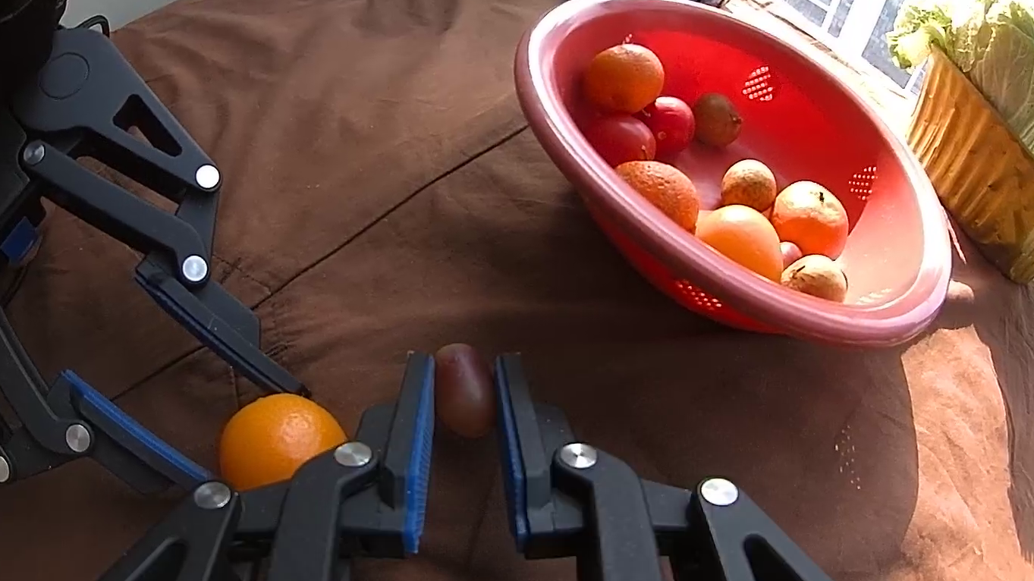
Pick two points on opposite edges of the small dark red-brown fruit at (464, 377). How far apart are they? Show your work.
Actual span ≈ 2.6 cm
Opposite edges: (463, 343), (466, 437)
Span in the image = √((466 − 463)² + (437 − 343)²) = 94 px
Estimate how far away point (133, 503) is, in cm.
10.4
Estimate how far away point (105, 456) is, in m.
0.084
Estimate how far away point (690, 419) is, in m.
0.127
